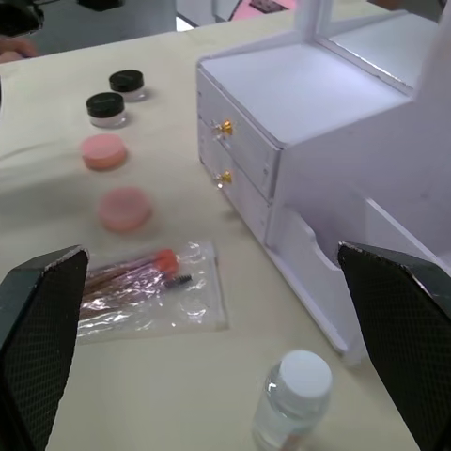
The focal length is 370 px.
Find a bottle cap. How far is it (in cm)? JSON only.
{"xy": [304, 381], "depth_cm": 19.0}
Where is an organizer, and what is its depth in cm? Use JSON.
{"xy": [363, 136], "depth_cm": 27.7}
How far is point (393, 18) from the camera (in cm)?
36.1
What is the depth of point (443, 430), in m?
0.063
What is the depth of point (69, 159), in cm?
47.1
